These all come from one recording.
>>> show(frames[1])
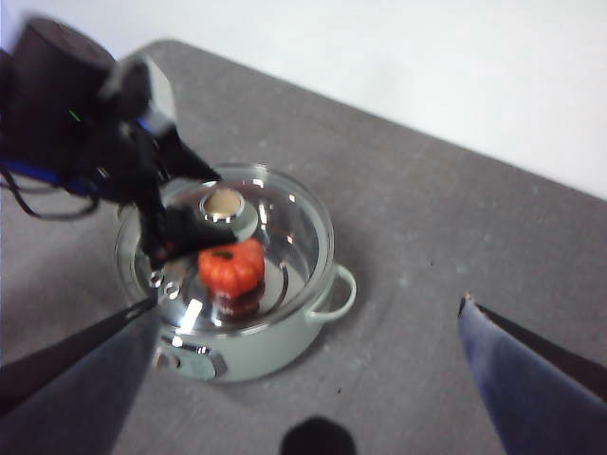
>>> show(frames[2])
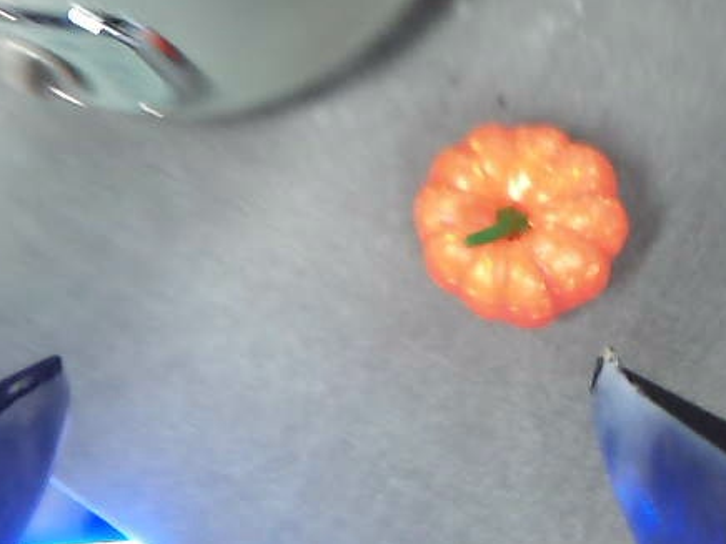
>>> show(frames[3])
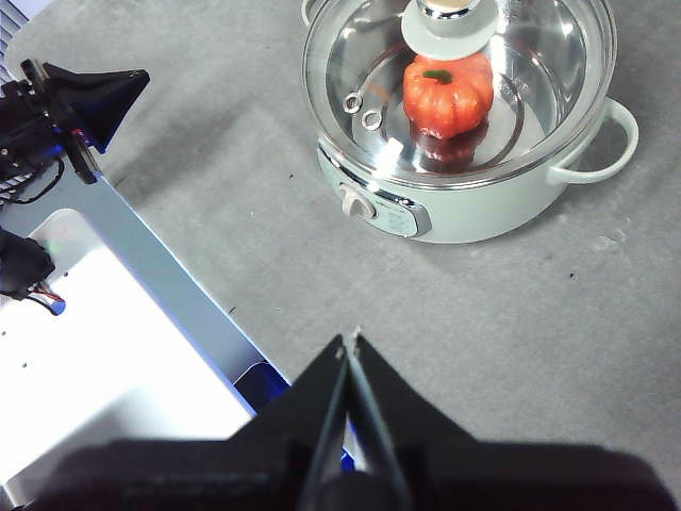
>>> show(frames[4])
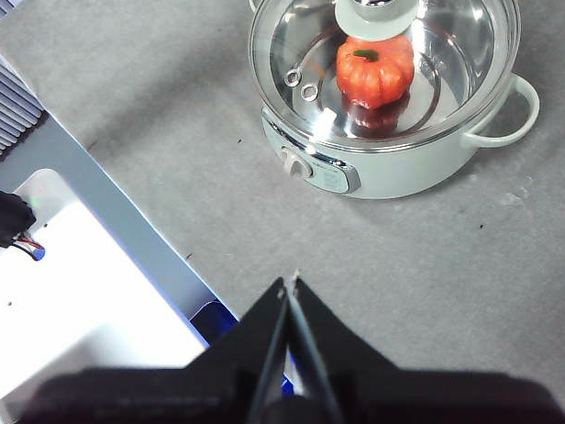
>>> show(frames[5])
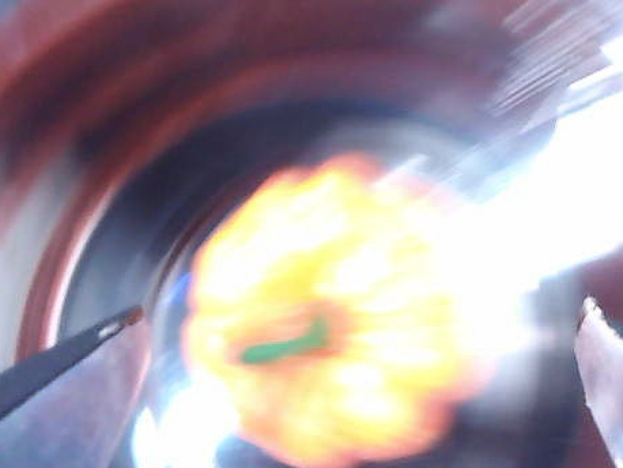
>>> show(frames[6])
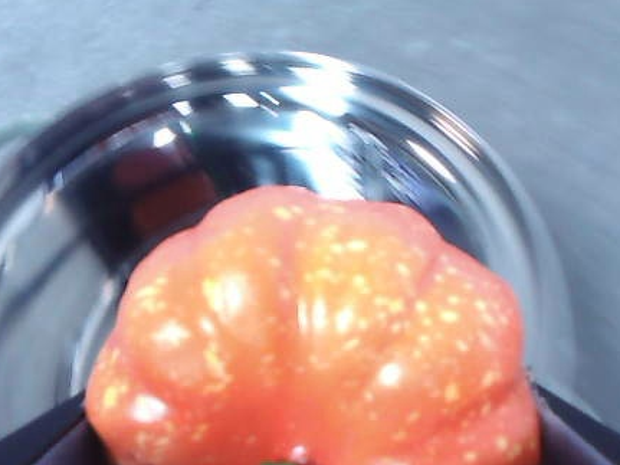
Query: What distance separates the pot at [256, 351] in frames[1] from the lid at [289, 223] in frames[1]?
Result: about 17.9 centimetres
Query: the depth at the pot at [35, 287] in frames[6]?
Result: about 29.7 centimetres
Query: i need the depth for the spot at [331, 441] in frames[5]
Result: about 15.7 centimetres
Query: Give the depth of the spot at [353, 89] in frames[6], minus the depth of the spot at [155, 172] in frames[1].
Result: -8.2 centimetres
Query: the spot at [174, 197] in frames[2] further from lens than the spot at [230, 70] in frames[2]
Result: yes
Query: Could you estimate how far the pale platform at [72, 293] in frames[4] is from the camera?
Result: about 50.9 centimetres
